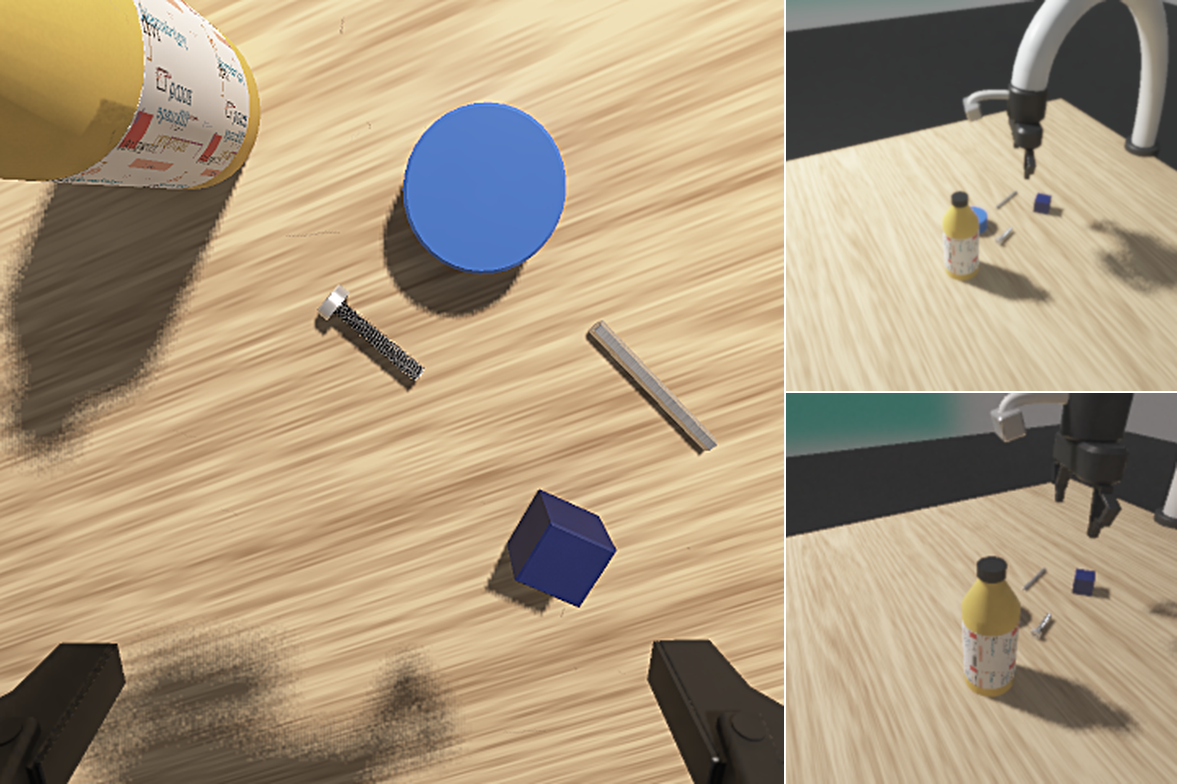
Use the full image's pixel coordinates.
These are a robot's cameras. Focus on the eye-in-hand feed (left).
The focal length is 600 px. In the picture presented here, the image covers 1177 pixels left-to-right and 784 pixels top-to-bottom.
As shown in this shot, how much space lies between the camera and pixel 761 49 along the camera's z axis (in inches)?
8.71

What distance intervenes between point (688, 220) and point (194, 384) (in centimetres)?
22.3

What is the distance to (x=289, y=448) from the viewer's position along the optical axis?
0.933 ft

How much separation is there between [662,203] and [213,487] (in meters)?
0.236

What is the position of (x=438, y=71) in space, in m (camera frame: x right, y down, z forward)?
(0.018, -0.124, 0.232)

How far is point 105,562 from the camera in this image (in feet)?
1.017

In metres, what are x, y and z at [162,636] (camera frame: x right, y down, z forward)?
(-0.118, 0.127, 0.321)

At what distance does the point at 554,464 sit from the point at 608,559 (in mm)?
48

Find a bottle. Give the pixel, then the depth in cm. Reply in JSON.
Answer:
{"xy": [75, 92], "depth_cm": 13.1}

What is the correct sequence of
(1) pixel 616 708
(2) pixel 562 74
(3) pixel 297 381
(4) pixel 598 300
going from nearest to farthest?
(2) pixel 562 74
(4) pixel 598 300
(3) pixel 297 381
(1) pixel 616 708

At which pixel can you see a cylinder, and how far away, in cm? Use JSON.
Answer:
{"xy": [484, 188], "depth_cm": 21.6}

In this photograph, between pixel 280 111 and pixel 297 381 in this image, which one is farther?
pixel 297 381

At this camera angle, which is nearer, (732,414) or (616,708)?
(732,414)

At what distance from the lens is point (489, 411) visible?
27.2 cm

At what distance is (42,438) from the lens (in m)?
0.292

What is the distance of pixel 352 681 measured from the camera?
1.057ft

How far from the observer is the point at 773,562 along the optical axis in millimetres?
285

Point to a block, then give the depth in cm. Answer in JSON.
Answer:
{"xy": [559, 549], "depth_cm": 25.4}

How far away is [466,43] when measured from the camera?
0.750 feet

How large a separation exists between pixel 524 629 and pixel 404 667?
6.7 cm

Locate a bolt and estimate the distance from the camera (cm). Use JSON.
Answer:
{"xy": [369, 332], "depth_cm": 25.5}
